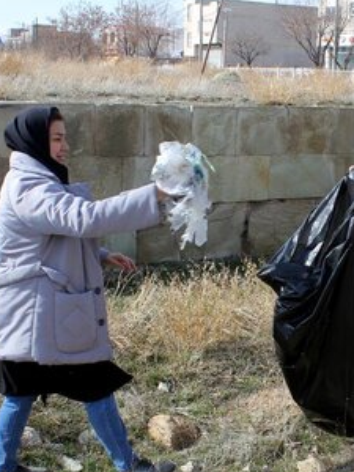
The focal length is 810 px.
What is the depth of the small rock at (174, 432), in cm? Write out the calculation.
Edge pixels: (147, 429), (201, 434)
Real size ~ 25.4 cm
Size in the image = sqrt((201 - 147)**2 + (434 - 429)**2) = 54 px
Depth = focal length * real size / size in the image = 810 * 25.4 / 54 = 381.0 cm
